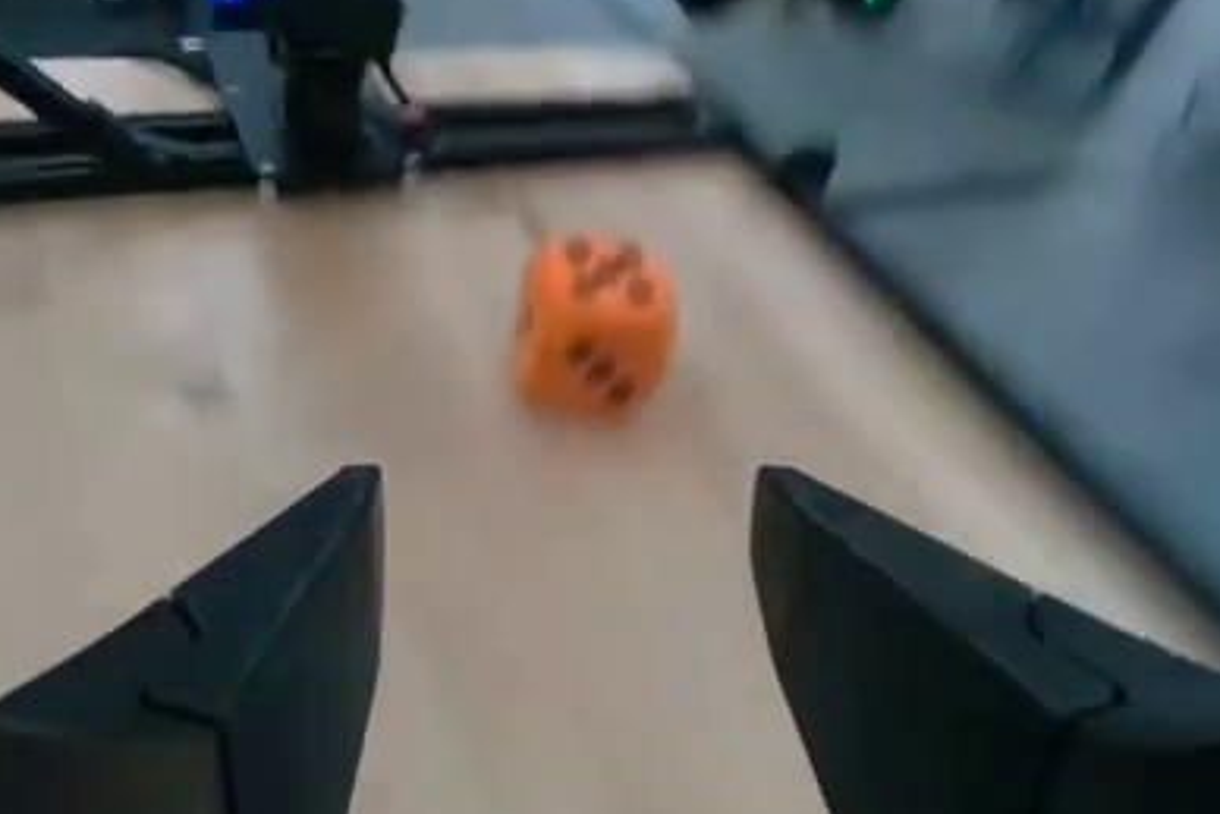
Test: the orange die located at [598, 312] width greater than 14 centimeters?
No.
